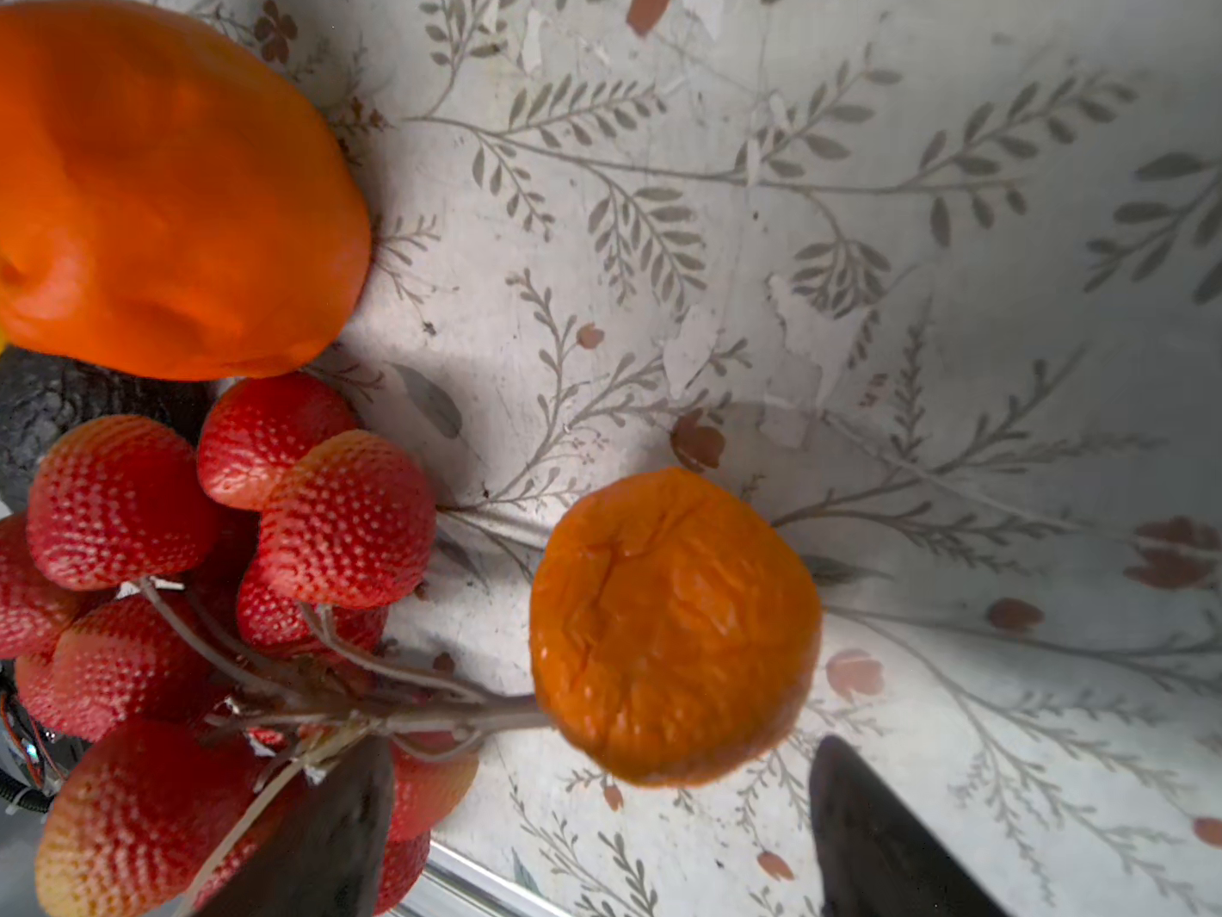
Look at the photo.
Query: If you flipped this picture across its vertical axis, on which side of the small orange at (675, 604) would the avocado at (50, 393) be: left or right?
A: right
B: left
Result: A
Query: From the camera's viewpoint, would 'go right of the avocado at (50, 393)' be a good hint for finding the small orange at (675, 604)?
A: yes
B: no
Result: A
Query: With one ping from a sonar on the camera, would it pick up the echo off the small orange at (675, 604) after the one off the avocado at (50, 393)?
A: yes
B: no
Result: B
